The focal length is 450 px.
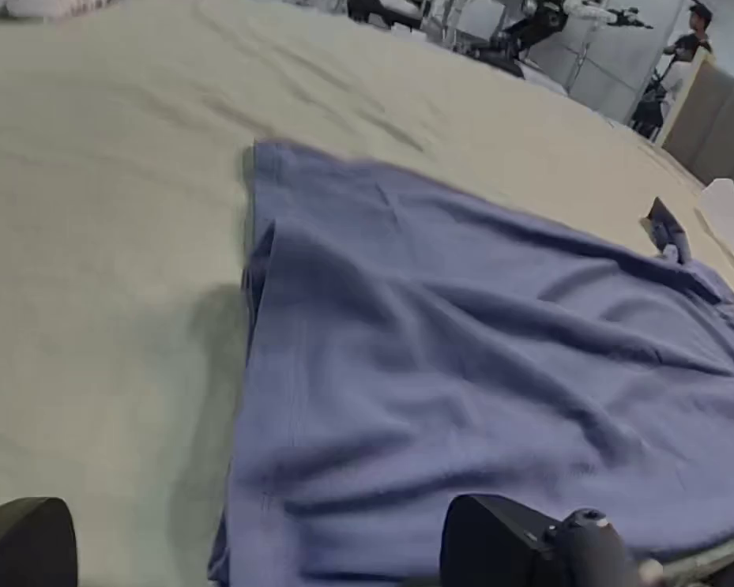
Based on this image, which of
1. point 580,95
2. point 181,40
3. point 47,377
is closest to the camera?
point 47,377

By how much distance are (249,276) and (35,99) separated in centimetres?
28.4

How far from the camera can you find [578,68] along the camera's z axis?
3302 millimetres

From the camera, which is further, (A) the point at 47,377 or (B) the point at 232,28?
(B) the point at 232,28

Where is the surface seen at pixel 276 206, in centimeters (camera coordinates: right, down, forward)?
(-5.5, -5.4, 27.0)

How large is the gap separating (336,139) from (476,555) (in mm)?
353

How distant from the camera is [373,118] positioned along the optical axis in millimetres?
451

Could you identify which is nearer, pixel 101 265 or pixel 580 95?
pixel 101 265

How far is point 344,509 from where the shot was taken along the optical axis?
154mm

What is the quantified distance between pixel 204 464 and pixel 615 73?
3711mm

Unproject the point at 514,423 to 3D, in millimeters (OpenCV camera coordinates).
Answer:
(74, 62, 209)

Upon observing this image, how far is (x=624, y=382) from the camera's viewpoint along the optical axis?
0.860 feet

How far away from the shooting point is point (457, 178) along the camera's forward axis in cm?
40.6

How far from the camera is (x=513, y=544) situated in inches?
3.05

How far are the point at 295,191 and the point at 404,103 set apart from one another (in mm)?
304

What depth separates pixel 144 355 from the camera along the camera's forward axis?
0.171 metres

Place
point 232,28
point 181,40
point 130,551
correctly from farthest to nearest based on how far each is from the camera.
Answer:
point 232,28, point 181,40, point 130,551

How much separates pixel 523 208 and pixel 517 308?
184 millimetres

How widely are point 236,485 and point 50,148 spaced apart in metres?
0.265

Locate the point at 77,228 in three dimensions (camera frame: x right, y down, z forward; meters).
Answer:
(-0.155, -0.036, 0.205)

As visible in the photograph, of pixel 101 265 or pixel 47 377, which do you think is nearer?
pixel 47 377

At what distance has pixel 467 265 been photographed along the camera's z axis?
0.291 m

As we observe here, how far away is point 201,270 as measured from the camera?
0.216 metres
